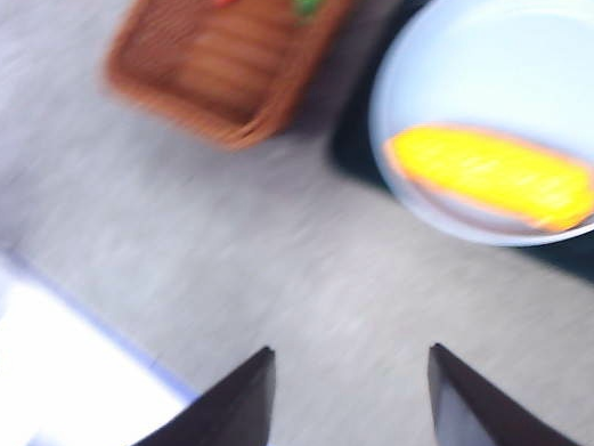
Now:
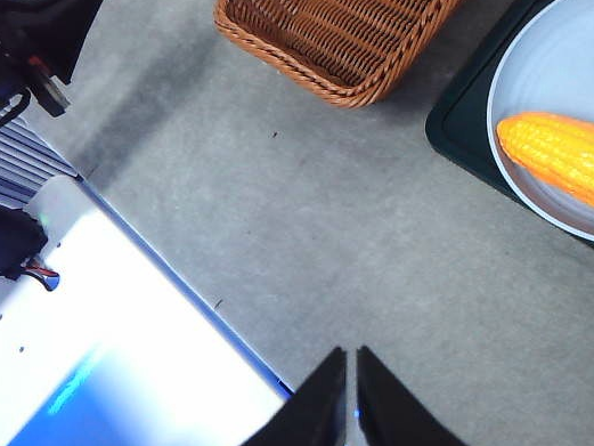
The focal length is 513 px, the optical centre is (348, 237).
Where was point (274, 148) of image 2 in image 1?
[186, 197]
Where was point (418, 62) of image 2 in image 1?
[309, 90]
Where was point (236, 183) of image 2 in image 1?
[155, 237]
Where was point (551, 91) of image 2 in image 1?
[438, 100]
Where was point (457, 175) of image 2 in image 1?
[365, 194]
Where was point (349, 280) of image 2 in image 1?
[278, 316]
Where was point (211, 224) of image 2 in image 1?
[137, 283]
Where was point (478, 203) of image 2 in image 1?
[388, 219]
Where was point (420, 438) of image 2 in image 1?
on the gripper
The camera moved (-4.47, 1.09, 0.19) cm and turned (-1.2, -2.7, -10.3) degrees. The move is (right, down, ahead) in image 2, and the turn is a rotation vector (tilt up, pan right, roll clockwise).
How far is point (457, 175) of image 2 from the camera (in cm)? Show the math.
Same point in image 1: (365, 194)
Lens distortion: small
Without the rotation = (365, 194) rotated by (1.2, 2.7, 10.3) degrees = (398, 189)
Parallax in x = 398 - 457 = -59 px
Pixels from centre = 398 - 348 = 50 px
Depth = (focal length * move right - pixels from centre * move ahead) / parallax = (513 * (-4.47) - 50 * 0.19) / (-59) = (-2293.11 - 9.5) / (-59) = -2302.61 / (-59) = 39.0 cm
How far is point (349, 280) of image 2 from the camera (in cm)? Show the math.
Same point in image 1: (278, 316)
Lens distortion: small
Without the rotation = (278, 316) rotated by (1.2, 2.7, 10.3) degrees = (291, 293)
Parallax in x = 291 - 349 = -58 px
Pixels from centre = 291 - 348 = -57 px
Depth = (focal length * move right - pixels from centre * move ahead) / parallax = (513 * (-4.47) - (-57) * 0.19) / (-58) = (-2293.11 - (-10.83)) / (-58) = -2282.28 / (-58) = 39.3 cm
